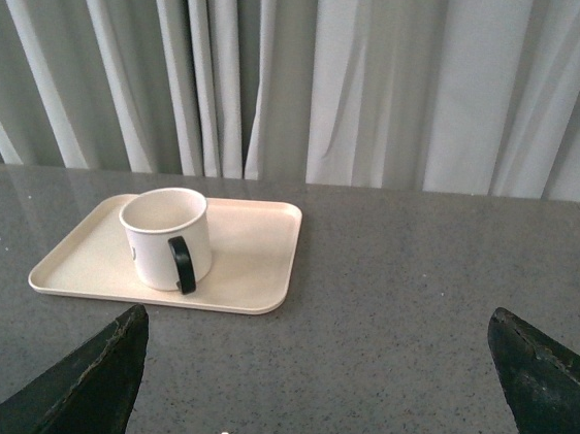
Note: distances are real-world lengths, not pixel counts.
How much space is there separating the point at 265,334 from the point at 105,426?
339 millimetres

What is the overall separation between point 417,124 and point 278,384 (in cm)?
44.7

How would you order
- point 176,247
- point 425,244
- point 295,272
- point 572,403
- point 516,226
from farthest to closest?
point 516,226 → point 425,244 → point 295,272 → point 176,247 → point 572,403

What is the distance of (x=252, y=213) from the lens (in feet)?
2.009

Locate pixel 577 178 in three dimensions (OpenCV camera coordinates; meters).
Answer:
(0.424, -0.056, 0.607)

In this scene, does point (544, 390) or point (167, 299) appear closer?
point (544, 390)

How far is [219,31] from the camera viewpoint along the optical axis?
1.908 ft

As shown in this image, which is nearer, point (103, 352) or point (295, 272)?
point (103, 352)

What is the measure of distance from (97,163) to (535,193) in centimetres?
75.6

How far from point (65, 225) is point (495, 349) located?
2.055 ft

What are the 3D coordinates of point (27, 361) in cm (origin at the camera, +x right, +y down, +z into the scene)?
(-25.0, 13.8, 38.2)

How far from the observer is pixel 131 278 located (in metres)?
0.482

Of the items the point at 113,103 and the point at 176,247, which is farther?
the point at 113,103

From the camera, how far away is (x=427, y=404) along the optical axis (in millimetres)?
340

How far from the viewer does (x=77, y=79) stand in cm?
69.6

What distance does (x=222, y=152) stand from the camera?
698 mm

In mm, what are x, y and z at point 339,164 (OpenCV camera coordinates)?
(78, -84, 661)

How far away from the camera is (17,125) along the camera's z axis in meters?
0.760

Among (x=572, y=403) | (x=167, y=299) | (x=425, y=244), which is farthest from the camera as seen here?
(x=425, y=244)

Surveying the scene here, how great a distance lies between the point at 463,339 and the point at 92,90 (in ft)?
2.263

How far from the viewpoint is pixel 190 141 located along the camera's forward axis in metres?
0.691

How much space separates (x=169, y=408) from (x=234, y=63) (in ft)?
1.542

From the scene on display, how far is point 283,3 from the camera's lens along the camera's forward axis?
21.83 inches
